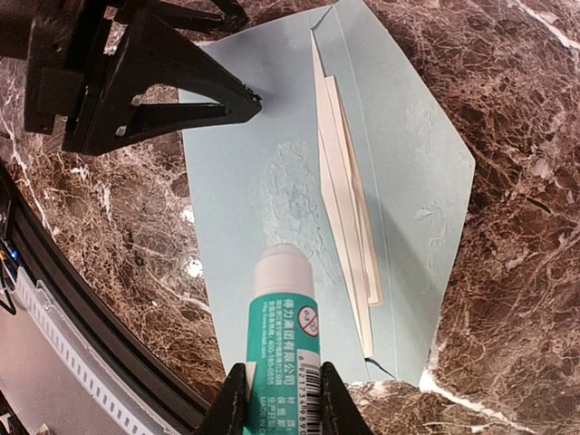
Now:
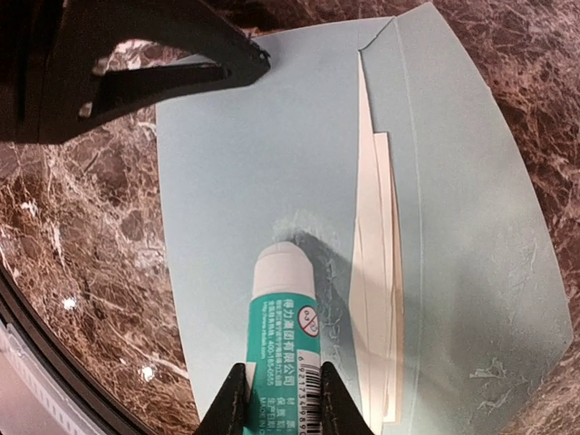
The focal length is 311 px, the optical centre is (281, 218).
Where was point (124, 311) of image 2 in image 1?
[164, 257]
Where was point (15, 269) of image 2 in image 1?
[56, 227]
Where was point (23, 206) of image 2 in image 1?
[73, 170]
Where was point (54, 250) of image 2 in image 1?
[102, 208]
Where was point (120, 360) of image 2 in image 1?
[153, 302]
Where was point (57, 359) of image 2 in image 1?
[87, 308]
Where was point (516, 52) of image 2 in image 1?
[481, 69]
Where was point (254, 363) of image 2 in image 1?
on the gripper
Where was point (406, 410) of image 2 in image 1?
[390, 342]
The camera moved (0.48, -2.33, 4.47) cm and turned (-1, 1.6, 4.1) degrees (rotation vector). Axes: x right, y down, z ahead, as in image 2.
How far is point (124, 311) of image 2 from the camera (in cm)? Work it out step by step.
Same point in image 1: (164, 257)
Lens distortion: too large to triangulate
Depth ≈ 15.4 cm
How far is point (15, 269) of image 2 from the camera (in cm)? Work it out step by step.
Same point in image 1: (56, 227)
Lens distortion: too large to triangulate
Depth ≈ 19.9 cm
